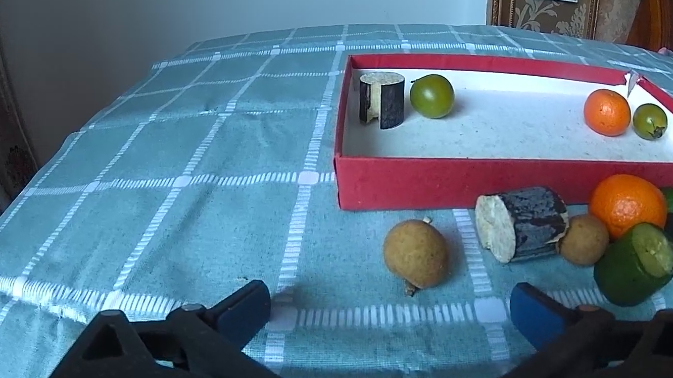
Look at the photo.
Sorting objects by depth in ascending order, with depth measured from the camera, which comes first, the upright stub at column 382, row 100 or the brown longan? the brown longan
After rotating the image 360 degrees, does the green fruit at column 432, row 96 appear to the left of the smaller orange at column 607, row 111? yes
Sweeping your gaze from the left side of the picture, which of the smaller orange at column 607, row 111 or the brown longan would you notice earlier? the brown longan
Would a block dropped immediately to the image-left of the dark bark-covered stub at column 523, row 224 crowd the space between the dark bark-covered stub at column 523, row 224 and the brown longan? yes
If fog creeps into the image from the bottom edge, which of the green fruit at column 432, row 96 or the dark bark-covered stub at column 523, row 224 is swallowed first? the dark bark-covered stub
